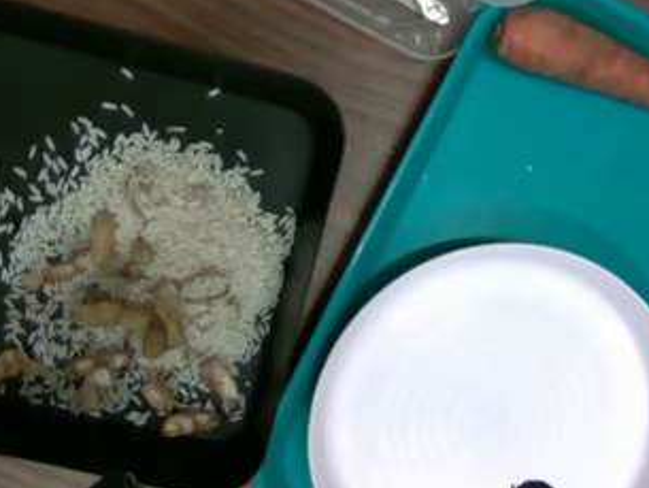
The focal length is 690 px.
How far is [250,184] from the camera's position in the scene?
325mm

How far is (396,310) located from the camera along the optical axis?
32.9 cm

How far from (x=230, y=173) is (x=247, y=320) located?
0.07 meters

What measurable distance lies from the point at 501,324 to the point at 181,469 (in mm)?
169

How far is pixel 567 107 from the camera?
33.4 centimetres

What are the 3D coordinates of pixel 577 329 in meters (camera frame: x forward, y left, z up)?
(0.338, -0.125, -0.042)

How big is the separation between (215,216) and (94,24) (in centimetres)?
9.8

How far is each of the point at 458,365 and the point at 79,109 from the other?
0.22 m

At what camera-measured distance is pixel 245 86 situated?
1.046 ft

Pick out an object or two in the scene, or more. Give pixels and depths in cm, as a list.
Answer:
- pale plate (501, 420): 34.4 cm
- carrot (607, 69): 31.1 cm

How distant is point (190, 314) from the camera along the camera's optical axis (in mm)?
321

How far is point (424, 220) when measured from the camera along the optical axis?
1.099 feet

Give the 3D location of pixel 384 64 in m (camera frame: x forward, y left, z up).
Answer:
(0.328, -0.028, 0.084)

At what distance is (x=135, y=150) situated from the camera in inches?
12.57

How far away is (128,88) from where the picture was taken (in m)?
0.32
